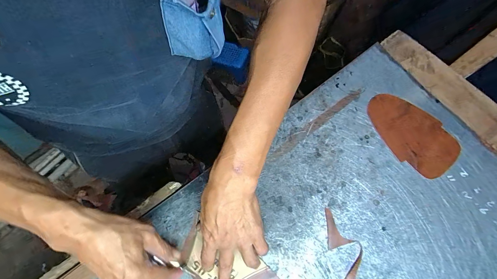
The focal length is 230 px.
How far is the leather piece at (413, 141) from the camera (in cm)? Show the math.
Endpoints: (367, 104), (454, 162)
Actual span ≈ 18.5 cm
Span in the image = √((454 - 367)² + (162 - 104)²) = 105 px
Depth = focal length · actual span / span in the image = 230 · 18.5 / 105 = 40.5 cm
